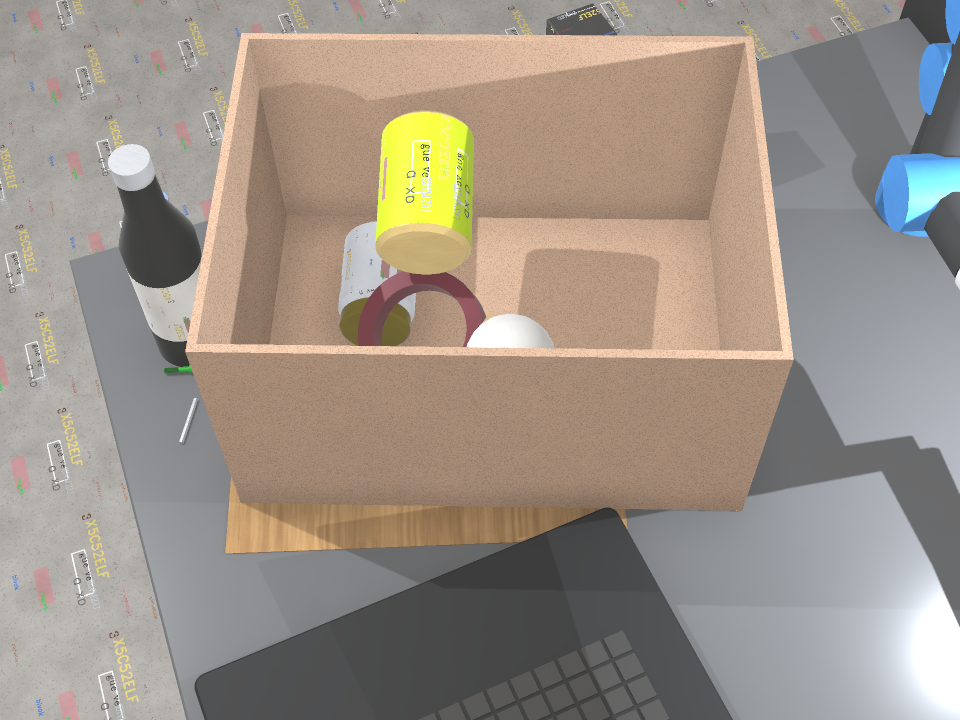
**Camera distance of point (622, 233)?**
about 1.193 m

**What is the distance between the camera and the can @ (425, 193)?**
about 0.990 m

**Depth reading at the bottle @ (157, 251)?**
about 1.000 m

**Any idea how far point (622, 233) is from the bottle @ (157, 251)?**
about 0.423 m

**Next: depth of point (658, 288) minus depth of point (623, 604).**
about 0.170 m

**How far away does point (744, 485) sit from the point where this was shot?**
about 1.006 m

